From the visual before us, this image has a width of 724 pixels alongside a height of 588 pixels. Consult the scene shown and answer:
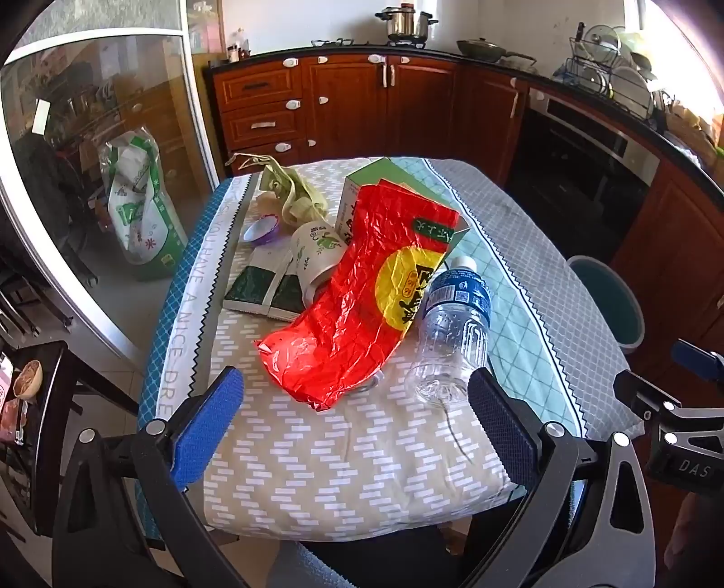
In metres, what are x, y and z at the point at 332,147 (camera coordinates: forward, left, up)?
(1.306, 0.112, 0.766)

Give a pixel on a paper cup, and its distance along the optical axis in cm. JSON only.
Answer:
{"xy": [316, 258], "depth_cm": 25.4}

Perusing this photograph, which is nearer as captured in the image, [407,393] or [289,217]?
[407,393]

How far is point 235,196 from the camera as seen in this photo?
474 mm

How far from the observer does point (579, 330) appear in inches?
10.46

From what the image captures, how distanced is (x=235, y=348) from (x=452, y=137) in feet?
5.127

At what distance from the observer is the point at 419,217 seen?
22.4 cm

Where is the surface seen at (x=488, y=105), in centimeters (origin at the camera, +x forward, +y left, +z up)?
(94.4, -61.5, 86.4)

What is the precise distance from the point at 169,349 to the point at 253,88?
1.285 meters

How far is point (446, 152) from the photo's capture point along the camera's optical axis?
1.393 metres

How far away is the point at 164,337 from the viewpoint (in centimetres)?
26.8

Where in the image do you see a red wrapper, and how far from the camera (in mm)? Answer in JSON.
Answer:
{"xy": [362, 294], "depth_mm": 223}

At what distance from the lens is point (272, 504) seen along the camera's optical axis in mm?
167

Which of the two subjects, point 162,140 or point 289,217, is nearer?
point 289,217

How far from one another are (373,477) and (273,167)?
0.403 m

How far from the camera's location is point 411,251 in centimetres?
22.4

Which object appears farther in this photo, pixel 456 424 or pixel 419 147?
pixel 419 147

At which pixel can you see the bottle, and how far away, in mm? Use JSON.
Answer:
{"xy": [452, 329], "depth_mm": 209}

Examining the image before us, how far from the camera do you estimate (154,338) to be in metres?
0.266

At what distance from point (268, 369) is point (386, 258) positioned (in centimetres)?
13.1
